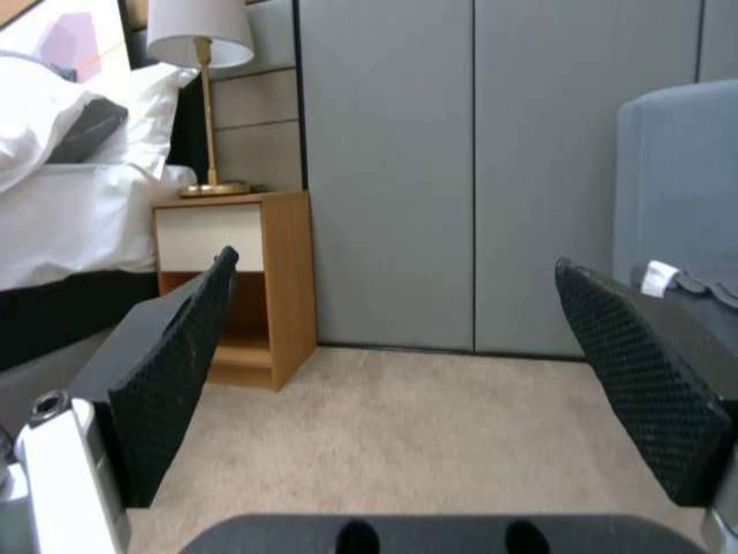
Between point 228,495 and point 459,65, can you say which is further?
point 459,65

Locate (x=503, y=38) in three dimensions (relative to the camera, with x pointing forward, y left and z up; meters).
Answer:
(1.058, -0.376, 0.507)

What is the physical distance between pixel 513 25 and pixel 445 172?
1.152 ft

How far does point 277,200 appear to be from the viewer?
42.29 inches

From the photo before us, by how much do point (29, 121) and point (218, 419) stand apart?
662mm

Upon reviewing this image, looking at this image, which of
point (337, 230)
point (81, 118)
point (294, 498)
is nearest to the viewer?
point (294, 498)

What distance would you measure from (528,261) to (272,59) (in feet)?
3.103

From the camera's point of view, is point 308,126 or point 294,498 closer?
point 294,498

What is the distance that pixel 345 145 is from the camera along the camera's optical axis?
122.5cm

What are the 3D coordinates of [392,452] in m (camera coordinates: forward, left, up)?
(0.814, -0.048, -0.284)

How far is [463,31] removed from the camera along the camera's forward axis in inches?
42.55

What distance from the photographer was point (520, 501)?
2.188 feet

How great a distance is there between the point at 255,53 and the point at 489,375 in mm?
1068

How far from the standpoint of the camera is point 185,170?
4.118 ft

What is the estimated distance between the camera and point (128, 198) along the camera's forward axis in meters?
1.022

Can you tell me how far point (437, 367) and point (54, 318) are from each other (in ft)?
3.318

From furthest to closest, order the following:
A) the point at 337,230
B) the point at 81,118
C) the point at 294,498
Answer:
1. the point at 337,230
2. the point at 81,118
3. the point at 294,498

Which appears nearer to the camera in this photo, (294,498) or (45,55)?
(294,498)

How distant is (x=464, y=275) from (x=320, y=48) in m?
0.709

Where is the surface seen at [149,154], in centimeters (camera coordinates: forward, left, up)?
(112.5, 66.5, 27.7)

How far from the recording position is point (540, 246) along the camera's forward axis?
1119mm

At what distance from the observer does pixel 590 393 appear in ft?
3.187

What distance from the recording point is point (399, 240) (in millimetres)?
1231
